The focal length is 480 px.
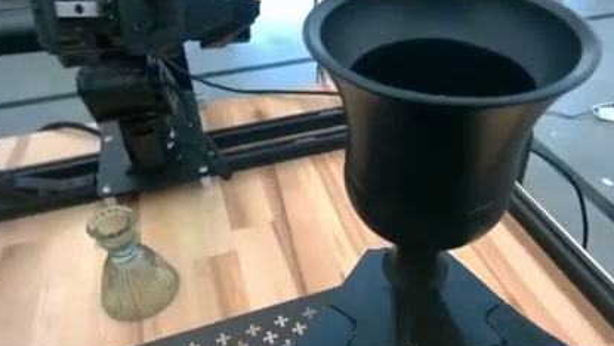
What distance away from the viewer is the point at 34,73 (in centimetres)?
279.4

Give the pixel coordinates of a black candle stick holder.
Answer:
[443,90]

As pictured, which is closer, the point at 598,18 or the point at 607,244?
the point at 607,244

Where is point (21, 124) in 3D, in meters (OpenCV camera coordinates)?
(-1.320, -0.222, 2.367)

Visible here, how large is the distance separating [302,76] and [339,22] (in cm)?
265.6

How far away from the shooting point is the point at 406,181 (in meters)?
0.073

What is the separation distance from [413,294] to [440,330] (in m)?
0.013

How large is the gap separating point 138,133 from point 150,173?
0.053 meters

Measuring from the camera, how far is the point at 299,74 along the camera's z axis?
2709mm

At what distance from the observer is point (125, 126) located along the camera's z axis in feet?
1.783

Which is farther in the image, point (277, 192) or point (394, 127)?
point (277, 192)

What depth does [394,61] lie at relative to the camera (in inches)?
3.60

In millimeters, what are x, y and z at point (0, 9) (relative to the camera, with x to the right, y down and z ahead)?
(-552, -296, 929)

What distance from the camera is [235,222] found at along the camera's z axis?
535 millimetres

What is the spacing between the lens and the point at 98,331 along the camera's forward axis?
436mm

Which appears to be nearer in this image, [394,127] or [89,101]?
[394,127]

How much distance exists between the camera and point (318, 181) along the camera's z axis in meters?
0.581

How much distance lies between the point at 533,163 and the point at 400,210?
2096 mm
